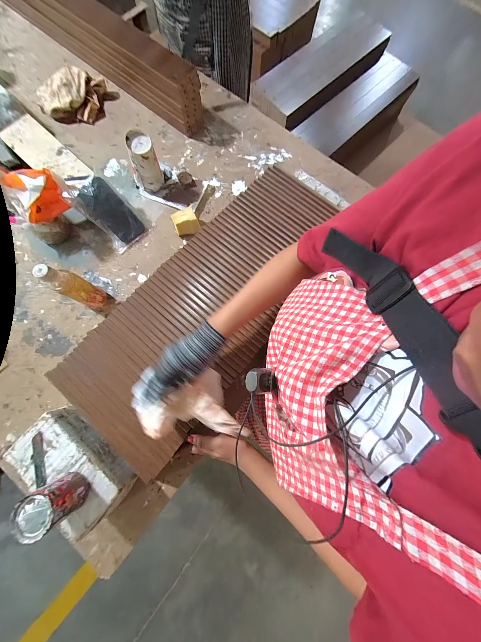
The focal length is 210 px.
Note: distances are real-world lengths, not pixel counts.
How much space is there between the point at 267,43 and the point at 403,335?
8.119 feet

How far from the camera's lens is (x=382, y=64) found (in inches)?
65.62

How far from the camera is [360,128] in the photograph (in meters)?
1.46

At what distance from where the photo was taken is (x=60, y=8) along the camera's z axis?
0.63 meters

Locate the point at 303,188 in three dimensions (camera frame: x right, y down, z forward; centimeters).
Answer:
(16.7, -35.1, 54.6)

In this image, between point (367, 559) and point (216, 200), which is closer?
point (367, 559)

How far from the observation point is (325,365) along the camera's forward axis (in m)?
0.18

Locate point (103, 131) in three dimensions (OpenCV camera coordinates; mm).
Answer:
(-464, -643, 699)

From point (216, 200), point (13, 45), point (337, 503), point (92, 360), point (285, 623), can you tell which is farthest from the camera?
point (285, 623)

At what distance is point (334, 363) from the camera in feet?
0.58

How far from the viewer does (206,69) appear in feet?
2.41

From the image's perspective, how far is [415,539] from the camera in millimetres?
124

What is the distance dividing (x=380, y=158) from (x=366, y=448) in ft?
8.02

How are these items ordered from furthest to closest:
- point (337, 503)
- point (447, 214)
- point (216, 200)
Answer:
point (216, 200), point (337, 503), point (447, 214)

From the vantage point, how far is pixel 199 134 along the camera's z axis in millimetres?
696

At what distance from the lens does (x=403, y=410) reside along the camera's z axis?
5.95 inches

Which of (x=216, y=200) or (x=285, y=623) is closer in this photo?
(x=216, y=200)

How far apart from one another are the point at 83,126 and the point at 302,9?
7.405 feet

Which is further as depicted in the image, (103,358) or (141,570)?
(141,570)

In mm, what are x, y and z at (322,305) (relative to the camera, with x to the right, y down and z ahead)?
(87, -16, 218)

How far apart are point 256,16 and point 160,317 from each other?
7.197ft

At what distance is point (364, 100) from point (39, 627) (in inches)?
151.16

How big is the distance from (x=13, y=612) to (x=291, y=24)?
4191 mm
